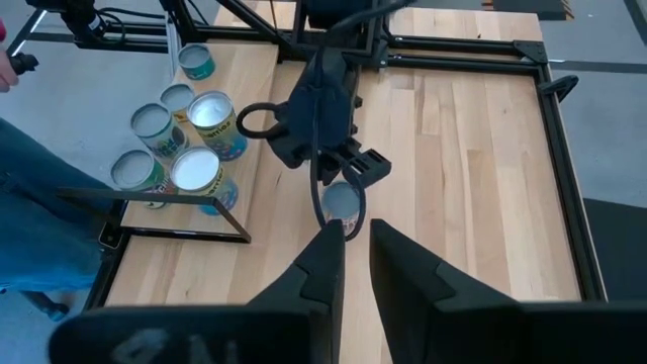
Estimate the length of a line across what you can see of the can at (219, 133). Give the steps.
True size ≈ 11.4 cm
Endpoints: (203, 93), (230, 159)
Size in the image = √((230 − 203)² + (159 − 93)²) = 71 px
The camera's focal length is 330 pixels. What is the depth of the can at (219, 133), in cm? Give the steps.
Depth = focal length × true size / size in the image = 330 × 11.4 / 71 = 53.0 cm
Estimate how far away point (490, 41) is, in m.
0.690
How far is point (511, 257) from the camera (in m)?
0.510
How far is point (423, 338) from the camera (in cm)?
6.3
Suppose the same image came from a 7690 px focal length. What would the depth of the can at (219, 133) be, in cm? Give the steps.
Depth = focal length × true size / size in the image = 7690 × 11.4 / 71 = 1234.7 cm
